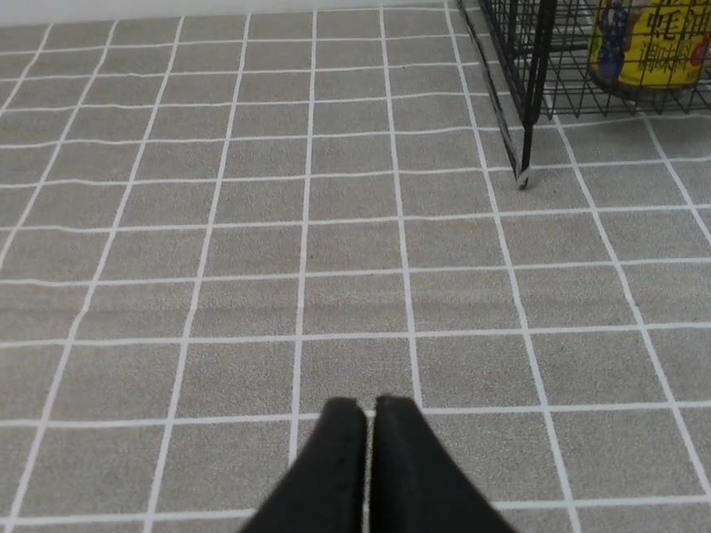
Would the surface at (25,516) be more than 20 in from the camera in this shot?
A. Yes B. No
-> B
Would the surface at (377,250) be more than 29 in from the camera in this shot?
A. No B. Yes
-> A
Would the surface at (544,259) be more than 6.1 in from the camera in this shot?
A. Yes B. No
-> A
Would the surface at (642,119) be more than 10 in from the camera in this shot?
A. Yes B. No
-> A
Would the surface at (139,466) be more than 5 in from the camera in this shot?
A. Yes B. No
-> A
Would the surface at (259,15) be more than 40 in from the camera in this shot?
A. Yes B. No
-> B
